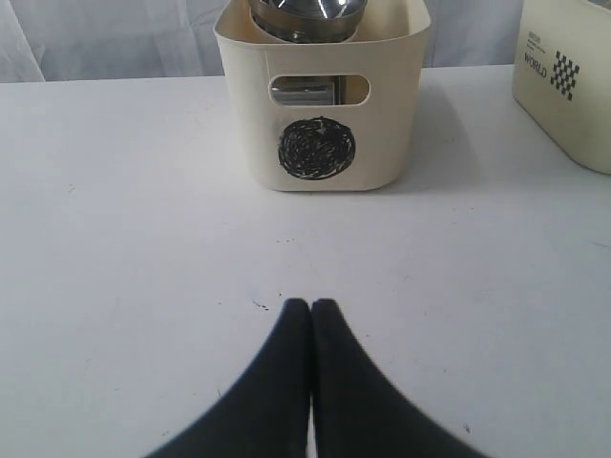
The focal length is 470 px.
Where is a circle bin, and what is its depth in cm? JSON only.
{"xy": [312, 145], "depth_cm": 40.5}
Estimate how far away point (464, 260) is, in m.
0.361
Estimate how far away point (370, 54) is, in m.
0.349
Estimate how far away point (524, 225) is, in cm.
39.2
